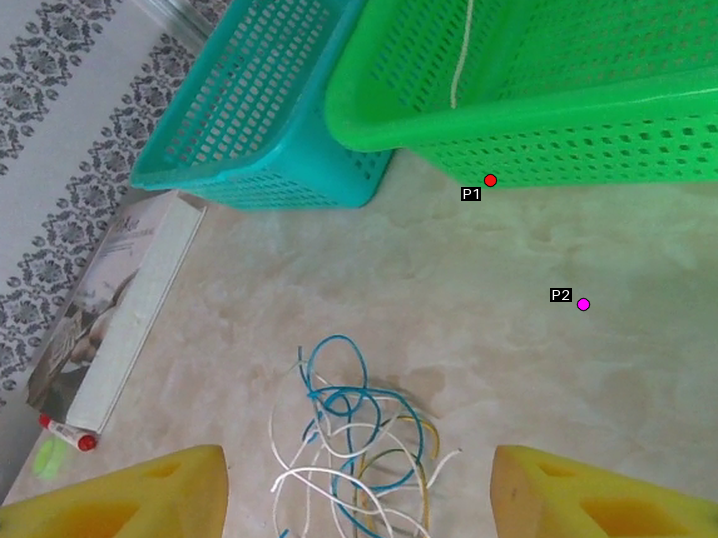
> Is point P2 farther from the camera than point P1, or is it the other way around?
point P1
